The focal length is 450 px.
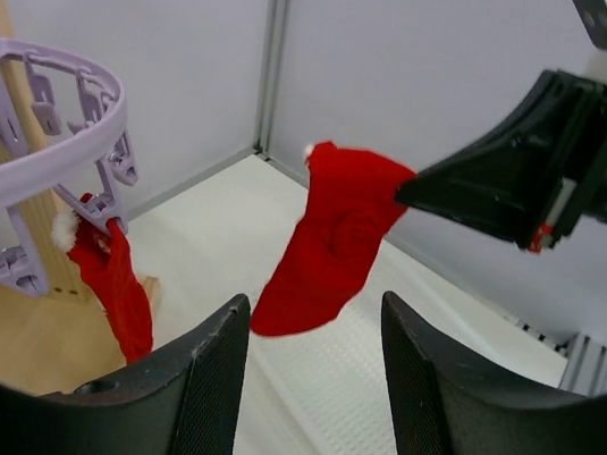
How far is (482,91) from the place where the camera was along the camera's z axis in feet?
2.163

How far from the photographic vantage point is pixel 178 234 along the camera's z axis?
757 millimetres

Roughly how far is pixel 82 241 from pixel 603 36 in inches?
12.72

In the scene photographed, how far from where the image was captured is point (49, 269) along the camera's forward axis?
582mm

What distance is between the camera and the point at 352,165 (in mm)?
279

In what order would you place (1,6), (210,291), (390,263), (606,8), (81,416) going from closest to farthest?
(81,416) → (606,8) → (1,6) → (210,291) → (390,263)

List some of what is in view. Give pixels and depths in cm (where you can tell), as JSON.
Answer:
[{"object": "lavender hanger", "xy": [39, 165]}, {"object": "red sock", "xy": [331, 245], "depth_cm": 30.8}, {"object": "white perforated tray", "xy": [357, 416], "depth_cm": 57.5}]

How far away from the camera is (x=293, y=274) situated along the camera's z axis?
319mm

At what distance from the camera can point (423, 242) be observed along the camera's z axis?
33.93 inches

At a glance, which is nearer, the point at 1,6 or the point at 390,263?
the point at 1,6

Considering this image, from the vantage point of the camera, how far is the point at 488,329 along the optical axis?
71.9 centimetres

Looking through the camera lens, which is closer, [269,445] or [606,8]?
[606,8]

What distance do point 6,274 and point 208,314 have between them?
445mm

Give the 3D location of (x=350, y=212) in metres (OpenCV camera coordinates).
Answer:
(0.031, -0.009, 0.293)

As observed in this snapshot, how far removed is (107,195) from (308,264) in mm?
135

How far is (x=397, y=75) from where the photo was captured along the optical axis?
2.399ft

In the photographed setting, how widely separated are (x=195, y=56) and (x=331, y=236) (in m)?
0.544

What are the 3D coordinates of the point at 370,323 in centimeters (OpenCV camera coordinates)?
(10.4, 15.0, 68.3)
